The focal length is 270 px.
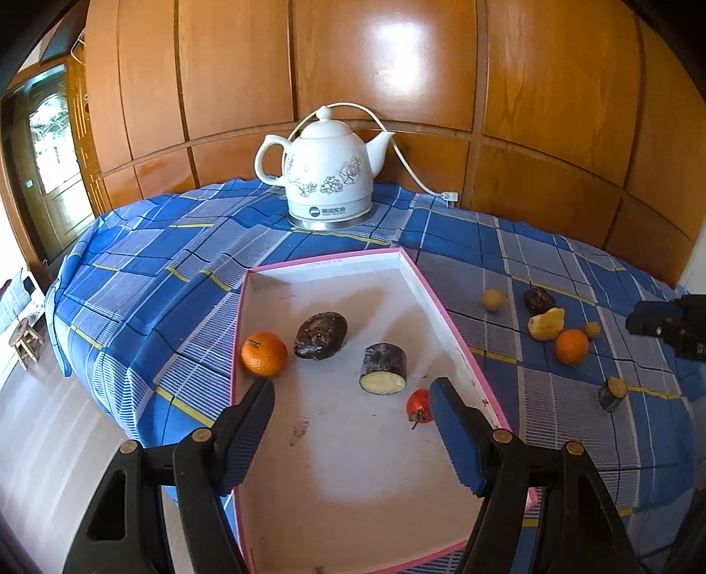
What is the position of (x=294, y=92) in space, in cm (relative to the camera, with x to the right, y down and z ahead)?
(-12.5, -48.1, 45.4)

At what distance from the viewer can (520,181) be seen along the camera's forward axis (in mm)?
440

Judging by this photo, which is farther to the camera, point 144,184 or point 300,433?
point 144,184

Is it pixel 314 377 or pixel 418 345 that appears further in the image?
pixel 418 345

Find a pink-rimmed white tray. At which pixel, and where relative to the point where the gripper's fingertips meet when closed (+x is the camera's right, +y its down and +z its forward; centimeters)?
[455,337], offset (9.1, -0.9, 9.1)

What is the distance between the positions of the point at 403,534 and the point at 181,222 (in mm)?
664

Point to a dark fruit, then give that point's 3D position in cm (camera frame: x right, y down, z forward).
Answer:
(321,334), at (-2.4, 2.2, 22.2)

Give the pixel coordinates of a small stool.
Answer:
(27, 340)

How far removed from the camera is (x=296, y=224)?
44.1 cm

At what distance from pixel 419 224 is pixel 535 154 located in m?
0.313

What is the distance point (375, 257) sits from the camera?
12.56 inches

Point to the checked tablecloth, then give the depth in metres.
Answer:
(146, 292), 0.303 metres

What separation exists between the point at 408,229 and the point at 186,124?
2.353ft

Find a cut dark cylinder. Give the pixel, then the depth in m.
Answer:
(383, 369), 0.190 m

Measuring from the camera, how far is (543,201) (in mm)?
443

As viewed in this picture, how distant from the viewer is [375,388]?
20.7 centimetres

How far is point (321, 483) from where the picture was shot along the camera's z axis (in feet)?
0.528

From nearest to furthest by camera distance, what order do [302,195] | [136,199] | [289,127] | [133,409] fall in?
1. [133,409]
2. [302,195]
3. [289,127]
4. [136,199]

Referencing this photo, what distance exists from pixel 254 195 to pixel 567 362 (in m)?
0.661

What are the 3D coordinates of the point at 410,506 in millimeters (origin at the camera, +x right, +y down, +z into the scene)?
(41, 136, 146)

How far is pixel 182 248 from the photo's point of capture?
0.416 m

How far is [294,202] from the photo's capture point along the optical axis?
0.414 m

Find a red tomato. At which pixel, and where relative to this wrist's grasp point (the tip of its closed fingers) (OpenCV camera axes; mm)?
(418,405), offset (49, 35, 51)
